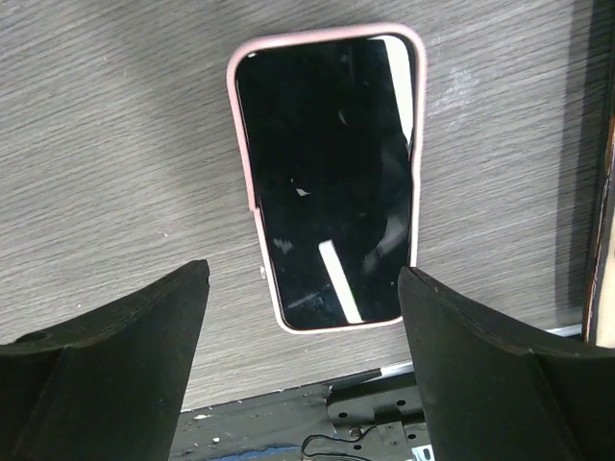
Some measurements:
Ignore everything else; how wide is the phone at (328, 101)? Roughly is fine. 3 inches
